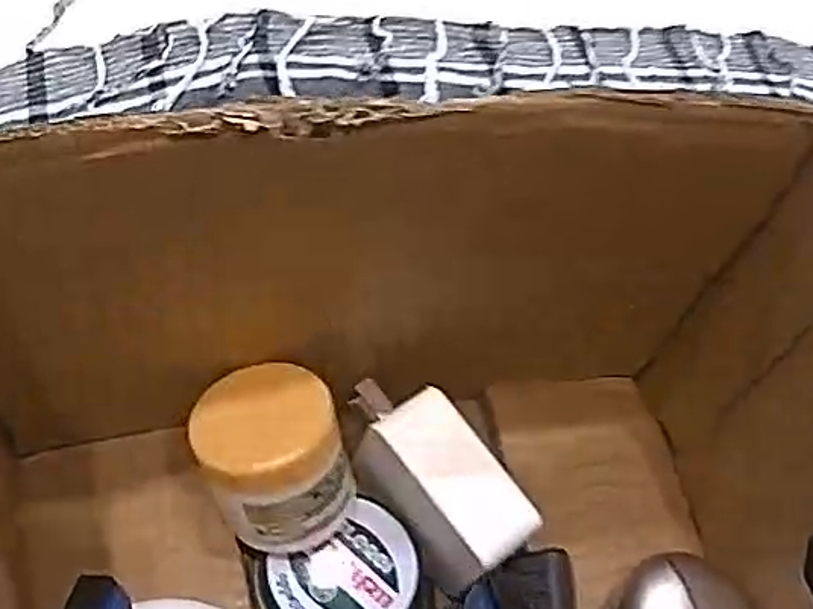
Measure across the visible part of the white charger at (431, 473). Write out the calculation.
Physical span ~ 3.4 cm
Endpoints: (387, 507), (479, 437)
Span in pixels = sqrt((479 - 387)**2 + (507 - 437)**2) = 116 px
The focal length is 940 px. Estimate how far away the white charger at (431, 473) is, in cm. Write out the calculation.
Depth = focal length * physical span / span in pixels = 940 * 3.4 / 116 = 27.6 cm
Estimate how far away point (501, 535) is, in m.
0.250
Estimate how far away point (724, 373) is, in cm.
27.4
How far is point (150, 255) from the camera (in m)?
0.209
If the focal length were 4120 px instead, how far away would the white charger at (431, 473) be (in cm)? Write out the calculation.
Depth = focal length * physical span / span in pixels = 4120 * 3.4 / 116 = 120.8 cm
